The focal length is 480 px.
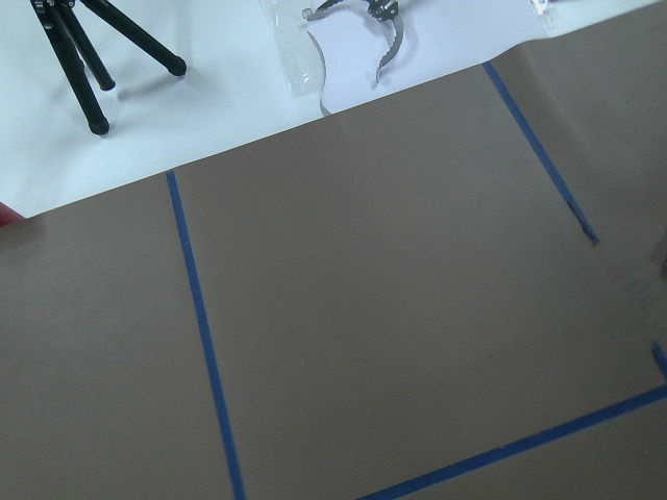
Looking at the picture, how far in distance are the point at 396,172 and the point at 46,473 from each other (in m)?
0.46

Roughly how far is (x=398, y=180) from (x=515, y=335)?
203 millimetres

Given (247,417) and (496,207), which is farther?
(496,207)

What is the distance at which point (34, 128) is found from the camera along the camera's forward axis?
752 mm

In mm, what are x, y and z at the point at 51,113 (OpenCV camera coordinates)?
(-444, -220, 760)

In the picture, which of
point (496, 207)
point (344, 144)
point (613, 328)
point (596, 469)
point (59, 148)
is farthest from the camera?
point (59, 148)

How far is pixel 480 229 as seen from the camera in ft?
1.66

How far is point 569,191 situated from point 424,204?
153 millimetres

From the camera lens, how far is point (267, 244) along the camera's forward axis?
0.52 meters

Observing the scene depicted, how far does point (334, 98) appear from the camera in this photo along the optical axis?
70.9 centimetres

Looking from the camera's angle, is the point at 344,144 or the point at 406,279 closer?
the point at 406,279

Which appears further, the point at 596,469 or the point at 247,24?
the point at 247,24

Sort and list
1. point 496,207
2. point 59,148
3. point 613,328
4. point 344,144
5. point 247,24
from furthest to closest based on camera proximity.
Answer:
point 247,24
point 59,148
point 344,144
point 496,207
point 613,328

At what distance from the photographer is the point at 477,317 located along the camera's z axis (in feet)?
1.55

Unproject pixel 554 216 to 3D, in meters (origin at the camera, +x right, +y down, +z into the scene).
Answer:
(0.230, -0.038, 0.504)

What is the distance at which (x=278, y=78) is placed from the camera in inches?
29.16

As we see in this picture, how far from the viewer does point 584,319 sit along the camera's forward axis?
46.3 cm

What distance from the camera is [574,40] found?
1.919 ft

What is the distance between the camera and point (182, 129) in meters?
0.72

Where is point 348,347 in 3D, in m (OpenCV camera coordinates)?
(0.014, 0.092, 0.473)

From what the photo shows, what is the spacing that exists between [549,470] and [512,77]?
425 mm

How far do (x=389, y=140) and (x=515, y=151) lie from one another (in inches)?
5.50

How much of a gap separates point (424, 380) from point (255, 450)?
0.554 feet
